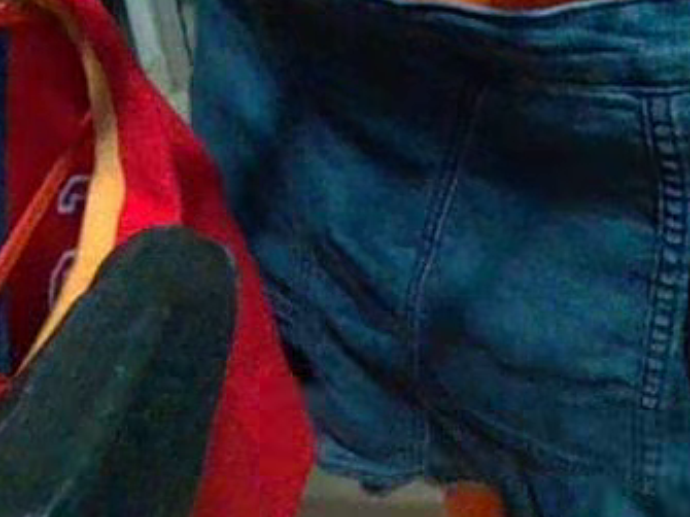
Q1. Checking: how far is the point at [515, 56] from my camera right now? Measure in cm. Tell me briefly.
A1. About 29.5 cm.

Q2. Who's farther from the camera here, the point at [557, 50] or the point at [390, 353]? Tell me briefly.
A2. That would be the point at [390, 353].

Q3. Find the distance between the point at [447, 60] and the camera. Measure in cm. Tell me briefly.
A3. 32.8 cm, roughly.

